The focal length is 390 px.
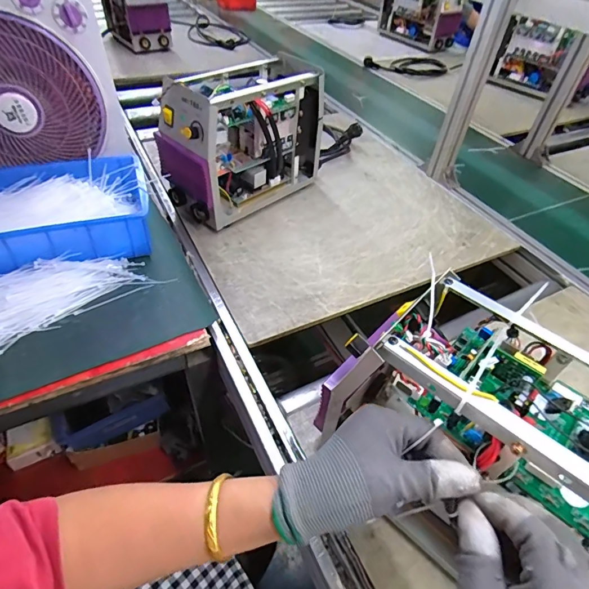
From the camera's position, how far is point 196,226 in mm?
770

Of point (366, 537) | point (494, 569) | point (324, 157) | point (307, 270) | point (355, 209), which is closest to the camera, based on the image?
point (494, 569)

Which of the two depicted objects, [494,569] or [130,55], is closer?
[494,569]

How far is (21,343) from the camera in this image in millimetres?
533

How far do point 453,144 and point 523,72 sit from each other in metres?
0.849

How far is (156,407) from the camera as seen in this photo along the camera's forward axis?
78.8cm

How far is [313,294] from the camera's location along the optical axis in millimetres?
670

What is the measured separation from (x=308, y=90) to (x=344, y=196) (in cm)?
23.6

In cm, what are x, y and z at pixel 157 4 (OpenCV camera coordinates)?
(-46.8, -99.5, 134.7)

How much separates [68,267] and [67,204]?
0.109 m

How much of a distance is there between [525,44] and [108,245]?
158.0 centimetres

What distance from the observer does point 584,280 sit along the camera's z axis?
0.746 m

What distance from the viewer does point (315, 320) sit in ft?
2.056

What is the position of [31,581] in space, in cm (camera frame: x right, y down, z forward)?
(-17.7, 19.3, 26.4)

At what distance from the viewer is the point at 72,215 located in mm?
632

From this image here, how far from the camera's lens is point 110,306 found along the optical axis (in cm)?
59.1

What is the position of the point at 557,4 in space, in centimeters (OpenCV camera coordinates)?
(87.2, -96.3, 130.5)

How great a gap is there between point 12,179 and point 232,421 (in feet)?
1.831

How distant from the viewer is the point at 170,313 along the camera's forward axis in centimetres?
58.4

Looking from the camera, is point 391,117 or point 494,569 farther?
point 391,117

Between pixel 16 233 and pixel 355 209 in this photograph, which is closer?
pixel 16 233

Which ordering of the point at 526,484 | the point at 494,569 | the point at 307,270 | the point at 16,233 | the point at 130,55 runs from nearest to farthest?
the point at 494,569 < the point at 526,484 < the point at 16,233 < the point at 307,270 < the point at 130,55

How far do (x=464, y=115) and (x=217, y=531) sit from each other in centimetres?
89.9
